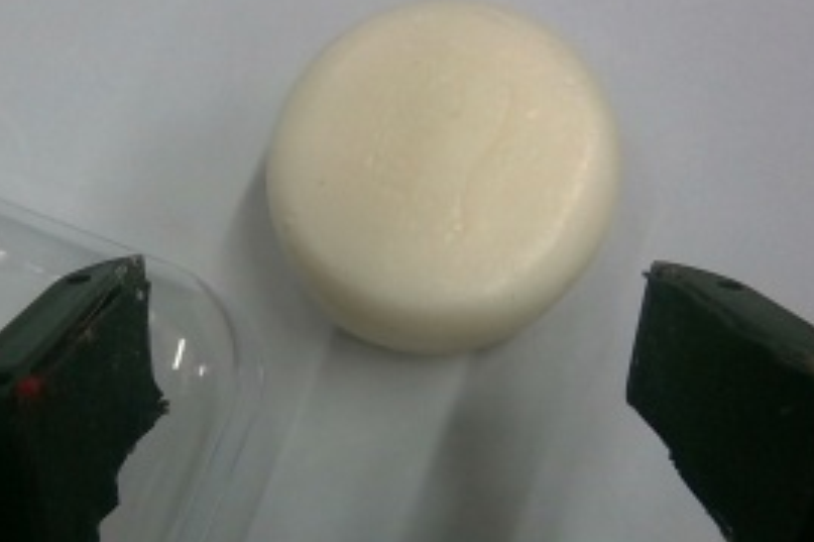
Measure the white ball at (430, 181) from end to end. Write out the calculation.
True span ≈ 6.5 cm
Endpoints: (296, 272), (591, 75)
Apparent span = √((591 − 296)² + (272 − 75)²) = 355 px
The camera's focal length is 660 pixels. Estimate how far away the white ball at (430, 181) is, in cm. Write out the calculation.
Depth = focal length × true span ÷ apparent span = 660 × 6.5 ÷ 355 = 12.1 cm
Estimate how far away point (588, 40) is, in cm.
15.8
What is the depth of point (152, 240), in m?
0.157
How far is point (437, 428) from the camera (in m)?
0.141
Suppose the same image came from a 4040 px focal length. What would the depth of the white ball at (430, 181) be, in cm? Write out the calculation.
Depth = focal length × true span ÷ apparent span = 4040 × 6.5 ÷ 355 = 74.0 cm
